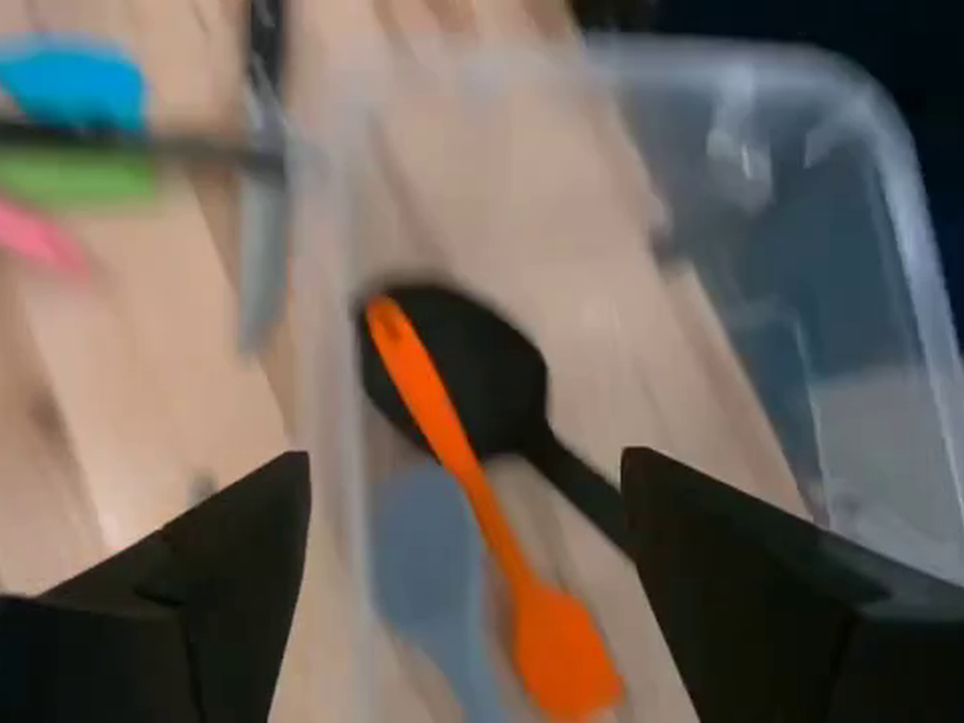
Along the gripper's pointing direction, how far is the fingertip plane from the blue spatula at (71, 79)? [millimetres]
about 247 millimetres

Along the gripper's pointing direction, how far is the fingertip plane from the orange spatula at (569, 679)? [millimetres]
about 137 millimetres

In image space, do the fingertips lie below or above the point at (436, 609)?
above

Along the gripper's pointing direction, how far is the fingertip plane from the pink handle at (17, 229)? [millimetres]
about 198 millimetres

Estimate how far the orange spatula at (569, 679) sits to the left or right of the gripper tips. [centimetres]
right: 6.1 centimetres

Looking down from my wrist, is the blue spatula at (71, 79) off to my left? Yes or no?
yes

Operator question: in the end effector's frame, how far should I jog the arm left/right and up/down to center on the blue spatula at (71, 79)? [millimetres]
left: 180 millimetres, up: 81 millimetres

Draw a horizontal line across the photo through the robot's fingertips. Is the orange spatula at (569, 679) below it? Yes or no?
yes

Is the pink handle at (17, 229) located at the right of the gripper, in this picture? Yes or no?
no

